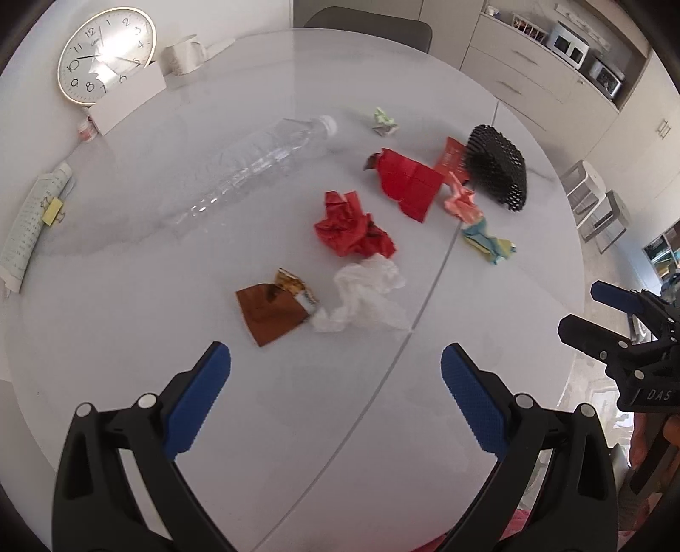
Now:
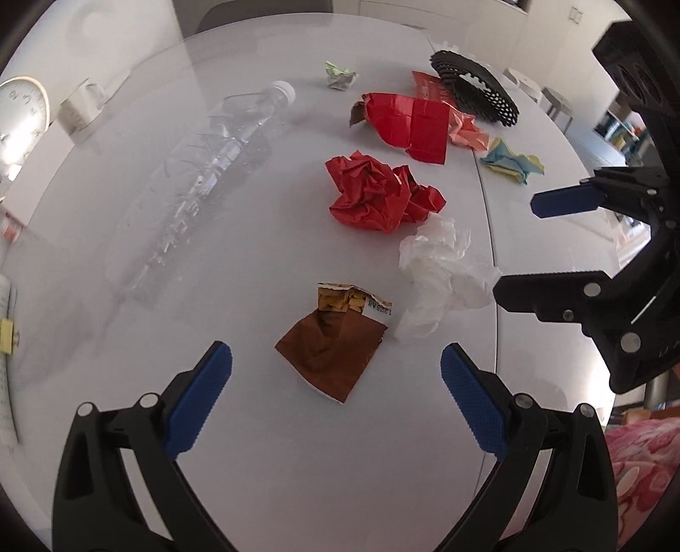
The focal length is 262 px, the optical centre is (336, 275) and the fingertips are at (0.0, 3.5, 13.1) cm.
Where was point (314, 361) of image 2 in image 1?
[255, 312]
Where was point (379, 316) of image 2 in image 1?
[306, 304]
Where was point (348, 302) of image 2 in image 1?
[290, 286]
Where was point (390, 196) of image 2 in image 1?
[347, 231]
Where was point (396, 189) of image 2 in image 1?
[354, 228]
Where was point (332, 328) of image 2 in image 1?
[275, 298]
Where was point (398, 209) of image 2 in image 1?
[347, 242]
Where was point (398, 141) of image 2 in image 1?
[393, 194]
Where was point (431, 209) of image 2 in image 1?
[379, 251]
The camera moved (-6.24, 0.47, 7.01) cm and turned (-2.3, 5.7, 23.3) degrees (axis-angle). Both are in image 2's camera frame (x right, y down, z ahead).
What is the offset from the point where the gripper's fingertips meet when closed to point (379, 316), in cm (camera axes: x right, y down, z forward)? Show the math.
Match in image 1: (306, 304)
Lens distortion: small
With the camera's turn undone = (306, 304) rotated by (2.3, -5.7, -23.3) degrees = (292, 309)
Disparity in x = 292 − 379 = -87 px
Pixels from centre = 292 − 336 = -44 px
Depth = (focal length × move right − pixels from centre × move ahead) / disparity = (262 × (-6.24) − (-44) × 7.01) / (-87) = (-1634.88 − (-308.44)) / (-87) = -1326.44 / (-87) = 15.2 cm
Right of the camera = (x − centre x) × depth / focal length = (379 − 336) × 15.2 / 262 = 2.5 cm
Down from the camera = (y − centre y) × depth / focal length = (316 − 275) × 15.2 / 262 = 2.4 cm
Offset = (right, down, depth) − fingertips = (2.5, 2.4, 15.2) − (0.0, 3.5, 13.1) = (2.5, -1.1, 2.1) cm
If I closed now, would that point be between the fingertips? no
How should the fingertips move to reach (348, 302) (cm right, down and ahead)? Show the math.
Match in image 1: (290, 286)
Lens distortion: small
With the camera's turn undone = (290, 286) rotated by (2.3, -5.7, -23.3) degrees = (270, 299)
Disparity in x = 270 − 348 = -78 px
Pixels from centre = 270 − 336 = -66 px
Depth = (focal length × move right − pixels from centre × move ahead) / disparity = (262 × (-6.24) − (-66) × 7.01) / (-78) = (-1634.88 − (-462.66)) / (-78) = -1172.22 / (-78) = 15.0 cm
Right of the camera = (x − centre x) × depth / focal length = (348 − 336) × 15.0 / 262 = 0.7 cm
Down from the camera = (y − centre y) × depth / focal length = (302 − 275) × 15.0 / 262 = 1.5 cm
Offset = (right, down, depth) − fingertips = (0.7, 1.5, 15.0) − (0.0, 3.5, 13.1) = (0.7, -2.0, 1.9) cm
If I closed now, would that point be between the fingertips? no
